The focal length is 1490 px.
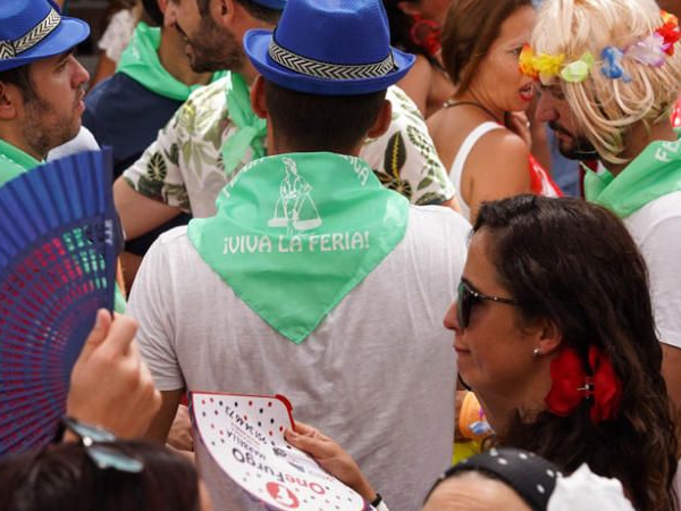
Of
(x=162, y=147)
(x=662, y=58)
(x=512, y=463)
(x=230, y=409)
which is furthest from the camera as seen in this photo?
(x=162, y=147)

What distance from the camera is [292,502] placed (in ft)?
6.61

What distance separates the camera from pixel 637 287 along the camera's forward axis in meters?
2.28

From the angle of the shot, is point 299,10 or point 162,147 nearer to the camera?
point 299,10

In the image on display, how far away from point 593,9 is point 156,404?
5.27 ft

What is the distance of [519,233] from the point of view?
7.57 ft

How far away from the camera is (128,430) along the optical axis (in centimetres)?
185

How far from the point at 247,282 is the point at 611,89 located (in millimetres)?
966

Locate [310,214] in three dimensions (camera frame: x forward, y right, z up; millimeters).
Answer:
(2472, -50, 69)

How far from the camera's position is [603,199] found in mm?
2959

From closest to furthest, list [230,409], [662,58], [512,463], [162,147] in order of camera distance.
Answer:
[512,463], [230,409], [662,58], [162,147]

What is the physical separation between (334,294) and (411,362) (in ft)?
0.57

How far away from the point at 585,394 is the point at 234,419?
522 mm

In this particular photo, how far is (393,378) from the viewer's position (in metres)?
2.48

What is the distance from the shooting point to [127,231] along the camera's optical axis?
373 cm

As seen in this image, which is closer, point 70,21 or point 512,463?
point 512,463

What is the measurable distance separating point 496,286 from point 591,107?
2.75 ft

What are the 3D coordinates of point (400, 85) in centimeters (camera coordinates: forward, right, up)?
(466, 19, 53)

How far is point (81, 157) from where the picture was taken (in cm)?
183

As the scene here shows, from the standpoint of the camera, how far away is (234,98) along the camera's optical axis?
11.3 feet

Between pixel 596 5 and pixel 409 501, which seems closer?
pixel 409 501

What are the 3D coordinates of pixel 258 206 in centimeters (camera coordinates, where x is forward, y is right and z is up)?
(249, -14, 8)

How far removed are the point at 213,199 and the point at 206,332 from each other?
1.09 meters
